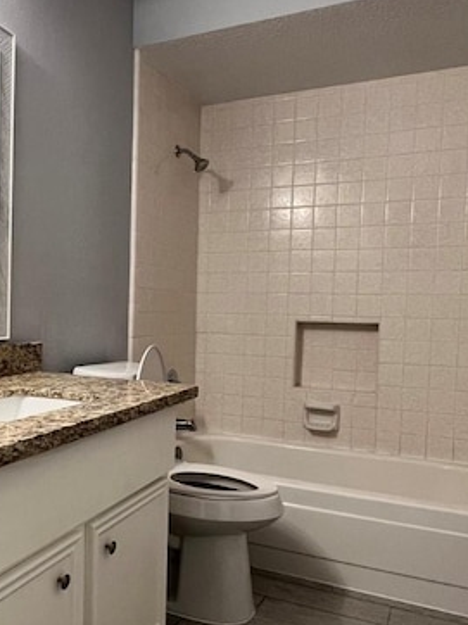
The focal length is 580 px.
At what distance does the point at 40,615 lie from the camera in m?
1.04

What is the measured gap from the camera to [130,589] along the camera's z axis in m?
1.42

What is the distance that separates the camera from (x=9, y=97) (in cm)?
175

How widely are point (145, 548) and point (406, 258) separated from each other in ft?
6.79

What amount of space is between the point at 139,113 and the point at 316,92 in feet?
3.46

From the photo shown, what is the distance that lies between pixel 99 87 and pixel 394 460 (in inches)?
86.2

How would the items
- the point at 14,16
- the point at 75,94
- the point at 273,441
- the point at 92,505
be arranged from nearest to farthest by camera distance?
the point at 92,505, the point at 14,16, the point at 75,94, the point at 273,441

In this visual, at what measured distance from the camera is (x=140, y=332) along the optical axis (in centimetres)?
263

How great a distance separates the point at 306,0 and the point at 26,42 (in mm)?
1069

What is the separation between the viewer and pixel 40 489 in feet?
3.36

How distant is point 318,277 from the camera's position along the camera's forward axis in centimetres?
318

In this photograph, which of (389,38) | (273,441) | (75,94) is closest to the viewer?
(75,94)

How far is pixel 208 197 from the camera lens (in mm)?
3349

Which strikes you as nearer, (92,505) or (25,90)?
(92,505)

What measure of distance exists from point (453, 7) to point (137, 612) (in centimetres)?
235

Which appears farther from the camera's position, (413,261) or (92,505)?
(413,261)

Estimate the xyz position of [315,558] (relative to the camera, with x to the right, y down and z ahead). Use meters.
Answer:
(0.29, 0.99, 2.38)

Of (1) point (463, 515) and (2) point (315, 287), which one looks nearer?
(1) point (463, 515)

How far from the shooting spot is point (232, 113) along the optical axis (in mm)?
3301

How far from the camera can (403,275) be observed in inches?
121

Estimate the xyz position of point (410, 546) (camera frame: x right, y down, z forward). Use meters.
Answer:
(0.61, 0.88, 2.28)

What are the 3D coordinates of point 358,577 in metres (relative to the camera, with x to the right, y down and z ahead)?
(0.45, 1.04, 2.34)

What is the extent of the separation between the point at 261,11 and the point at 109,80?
64 centimetres
